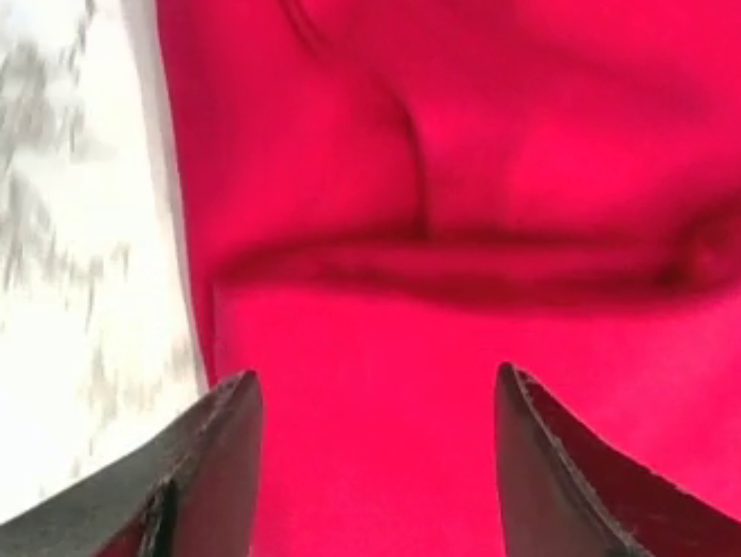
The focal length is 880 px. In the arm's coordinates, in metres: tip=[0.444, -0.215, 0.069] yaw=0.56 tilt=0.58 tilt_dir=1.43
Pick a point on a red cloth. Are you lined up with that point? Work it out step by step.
Red cloth: at (557, 30)
Where the gripper would land: (291, 283)
Gap right in the image ≈ 0.062 m
Gap up in the image ≈ 0.048 m
Image right, in the arm's axes = (cos(yaw), sin(yaw)) = (cos(0.56), sin(0.56)) = (0.847, 0.531)
Image up, in the arm's axes = (-sin(yaw), cos(yaw)) = (-0.531, 0.847)
Move = gap right * image right + gap up * image up = 0.062 * (0.847, 0.531) + 0.048 * (-0.531, 0.847) = (0.027, 0.074) m
Target = tip + move = (0.444, -0.215) + (0.027, 0.074) = (0.471, -0.141) m
Length of the move = sqrt(0.027^2 + 0.074^2) = 0.079 m
Lined up (within 0.02 m)? 0.079 >= 0.02, so no
